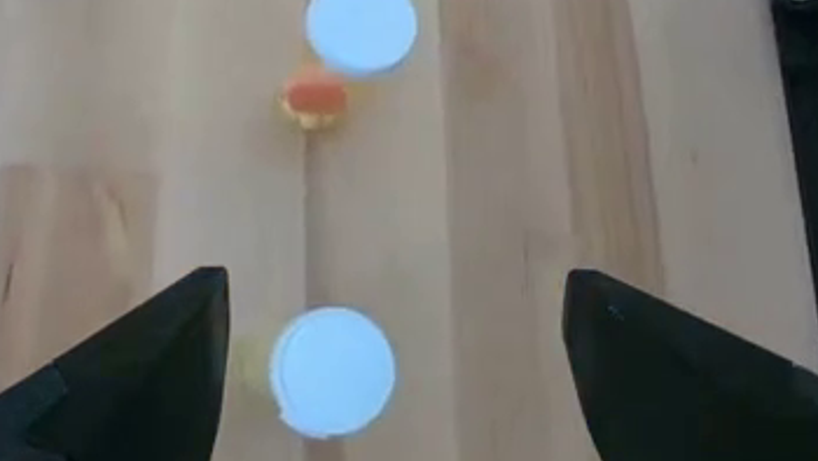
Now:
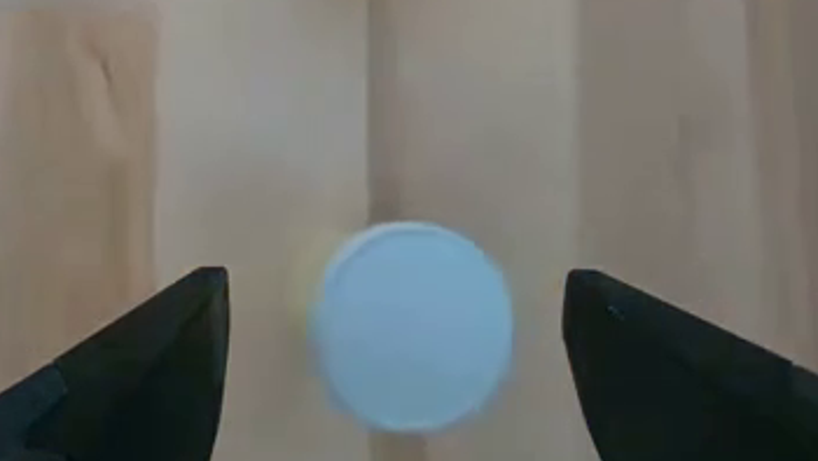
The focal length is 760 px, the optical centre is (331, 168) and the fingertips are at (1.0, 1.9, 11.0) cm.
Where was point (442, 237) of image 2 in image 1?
[357, 318]
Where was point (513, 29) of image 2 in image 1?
[405, 184]
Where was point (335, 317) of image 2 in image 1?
[287, 359]
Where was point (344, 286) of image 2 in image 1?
[291, 347]
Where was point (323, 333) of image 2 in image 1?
[274, 385]
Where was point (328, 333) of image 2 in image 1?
[278, 381]
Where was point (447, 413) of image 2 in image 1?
[359, 421]
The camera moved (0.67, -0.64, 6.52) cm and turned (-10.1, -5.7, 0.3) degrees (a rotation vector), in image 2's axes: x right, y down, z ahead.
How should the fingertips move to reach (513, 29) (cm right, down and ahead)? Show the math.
Same point in image 1: (405, 184)
Lens distortion: small
Corrected for the turn = (405, 184) rotated by (10.1, 5.7, -0.3) degrees = (484, 48)
Shift in x = 484 - 513 = -29 px
Pixels from centre = 484 - 331 = 153 px
Depth = (focal length * move right - pixels from centre * move ahead) / shift = (760 * 0.67 - 153 * 6.52) / (-29) = (509.2 - 997.56) / (-29) = -488.36 / (-29) = 16.8 cm
Right of the camera = (x - centre x) * depth / focal length = (513 - 331) * 16.8 / 760 = 4.0 cm
Down from the camera = (y - centre y) * depth / focal length = (29 - 168) * 16.8 / 760 = -3.1 cm
Offset = (right, down, depth) - fingertips = (4.0, -3.1, 16.8) - (1.0, 1.9, 11.0) = (3.0, -5.0, 5.8) cm
Between the fingers? no
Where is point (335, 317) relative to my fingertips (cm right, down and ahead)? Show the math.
Same point in image 1: (287, 359)
Lens distortion: small
Corrected for the turn = (287, 359) rotated by (10.1, 5.7, -0.3) degrees = (364, 221)
Shift in y = 221 - 317 = -96 px
Pixels from centre = 221 - 168 = 53 px
Depth = (focal length * move down - pixels from centre * move ahead) / shift = (760 * (-0.64) - 53 * 6.52) / (-96) = (-486.4 - 345.56) / (-96) = -831.96 / (-96) = 8.7 cm
Right of the camera = (x - centre x) * depth / focal length = (335 - 331) * 8.7 / 760 = 0.0 cm
Down from the camera = (y - centre y) * depth / focal length = (317 - 168) * 8.7 / 760 = 1.7 cm
Offset = (right, down, depth) - fingertips = (0.0, 1.7, 8.7) - (1.0, 1.9, 11.0) = (-1.0, -0.2, -2.3) cm
Between the fingers? yes
